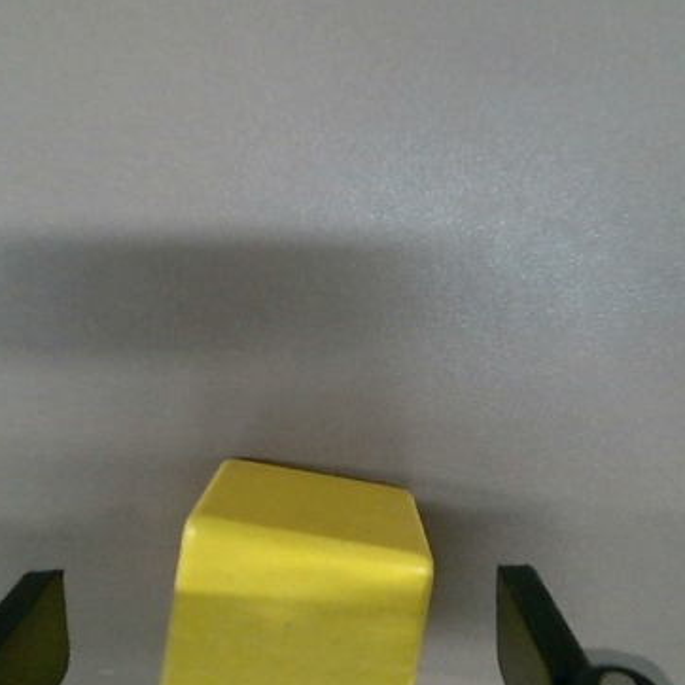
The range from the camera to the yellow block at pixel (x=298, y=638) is 6in.
